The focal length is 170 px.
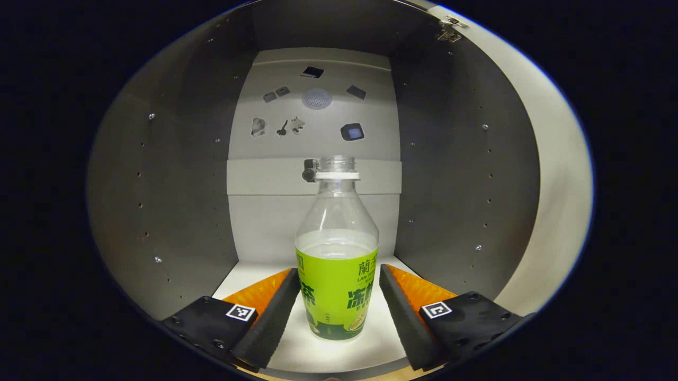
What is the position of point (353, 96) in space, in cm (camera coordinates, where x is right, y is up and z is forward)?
(3.1, 22.4, 29.6)

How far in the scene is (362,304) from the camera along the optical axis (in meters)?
0.099

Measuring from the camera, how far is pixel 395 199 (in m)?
0.323

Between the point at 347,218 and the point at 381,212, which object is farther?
the point at 381,212

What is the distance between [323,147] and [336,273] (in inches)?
9.83

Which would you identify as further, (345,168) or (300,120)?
(300,120)

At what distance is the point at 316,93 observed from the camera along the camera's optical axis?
0.285 meters

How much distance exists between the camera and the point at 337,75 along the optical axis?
0.290 m

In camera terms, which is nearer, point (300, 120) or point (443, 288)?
point (443, 288)

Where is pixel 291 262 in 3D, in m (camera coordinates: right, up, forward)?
(-0.095, -0.162, 0.303)

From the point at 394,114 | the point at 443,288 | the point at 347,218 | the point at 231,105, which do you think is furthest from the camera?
the point at 394,114

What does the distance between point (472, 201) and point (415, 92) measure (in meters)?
0.242

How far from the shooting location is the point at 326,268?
0.092 metres

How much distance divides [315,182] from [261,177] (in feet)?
0.325

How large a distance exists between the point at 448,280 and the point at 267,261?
13.18 inches

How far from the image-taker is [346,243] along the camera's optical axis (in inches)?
3.77

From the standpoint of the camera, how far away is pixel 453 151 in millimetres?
187

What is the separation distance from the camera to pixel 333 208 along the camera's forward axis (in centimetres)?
10.5

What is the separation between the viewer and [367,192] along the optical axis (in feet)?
1.008

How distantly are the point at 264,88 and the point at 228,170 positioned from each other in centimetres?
21.1

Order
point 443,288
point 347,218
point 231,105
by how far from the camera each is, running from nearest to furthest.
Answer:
point 347,218
point 443,288
point 231,105

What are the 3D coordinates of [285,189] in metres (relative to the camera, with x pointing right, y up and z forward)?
(-0.092, 0.004, 0.285)

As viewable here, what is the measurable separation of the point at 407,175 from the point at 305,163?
0.189 metres
